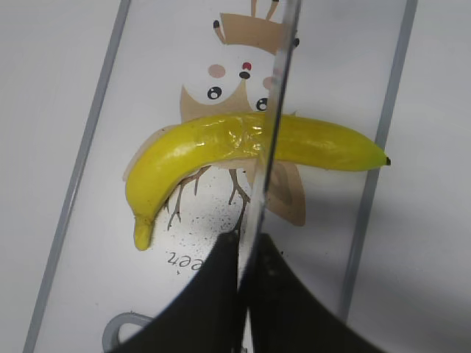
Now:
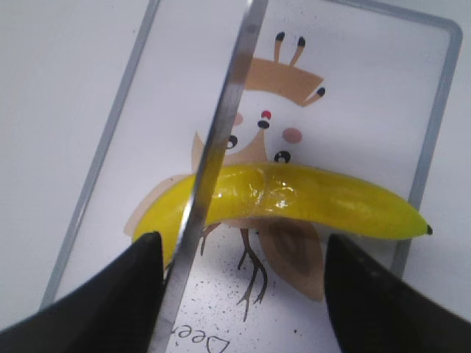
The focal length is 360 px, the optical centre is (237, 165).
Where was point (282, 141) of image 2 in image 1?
[262, 89]
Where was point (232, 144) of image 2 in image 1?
[217, 95]
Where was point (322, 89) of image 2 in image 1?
[297, 40]
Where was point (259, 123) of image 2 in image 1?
[240, 74]
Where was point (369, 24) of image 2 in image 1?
out of view
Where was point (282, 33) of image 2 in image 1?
out of view
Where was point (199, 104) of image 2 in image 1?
[185, 59]
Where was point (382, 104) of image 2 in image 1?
[350, 51]
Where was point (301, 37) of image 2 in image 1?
out of view
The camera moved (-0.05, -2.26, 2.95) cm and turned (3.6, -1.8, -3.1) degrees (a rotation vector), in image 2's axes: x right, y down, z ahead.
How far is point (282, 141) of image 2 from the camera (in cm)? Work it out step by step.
In image 1: (262, 89)
Lens distortion: small
Corrected for the turn = (262, 89) rotated by (-3.6, 1.8, 3.1) degrees = (276, 114)
Parallax in y = 114 - 141 = -27 px
Pixels from centre = 114 - 165 = -51 px
Depth = (focal length * move down - pixels from centre * move ahead) / parallax = (360 * (-2.26) - (-51) * 2.95) / (-27) = (-813.6 - (-150.45)) / (-27) = -663.15 / (-27) = 24.6 cm
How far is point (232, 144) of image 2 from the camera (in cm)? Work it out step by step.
In image 1: (217, 95)
Lens distortion: small
Corrected for the turn = (217, 95) rotated by (-3.6, 1.8, 3.1) degrees = (232, 118)
Parallax in y = 118 - 144 = -26 px
Pixels from centre = 118 - 165 = -47 px
Depth = (focal length * move down - pixels from centre * move ahead) / parallax = (360 * (-2.26) - (-47) * 2.95) / (-26) = (-813.6 - (-138.65)) / (-26) = -674.95 / (-26) = 26.0 cm
